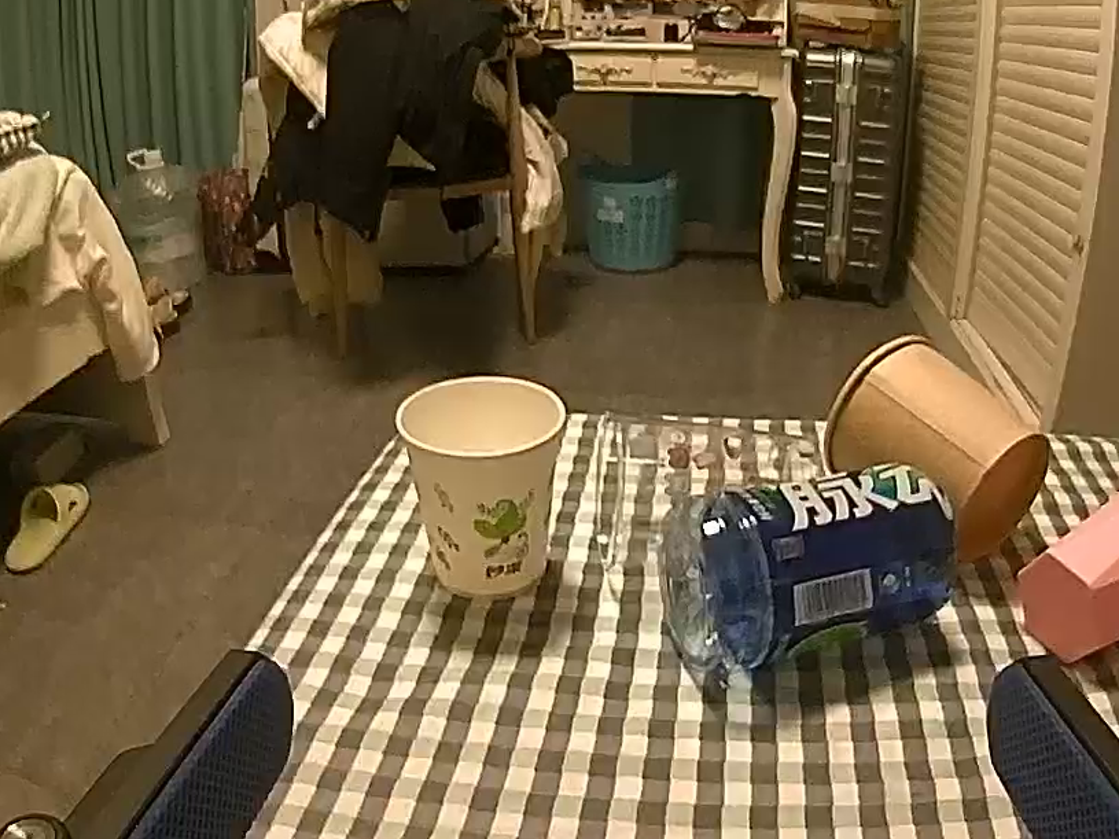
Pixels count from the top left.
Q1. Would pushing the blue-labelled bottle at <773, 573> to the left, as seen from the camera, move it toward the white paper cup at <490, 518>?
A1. yes

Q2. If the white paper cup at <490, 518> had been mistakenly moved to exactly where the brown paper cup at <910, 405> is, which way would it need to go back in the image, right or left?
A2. left

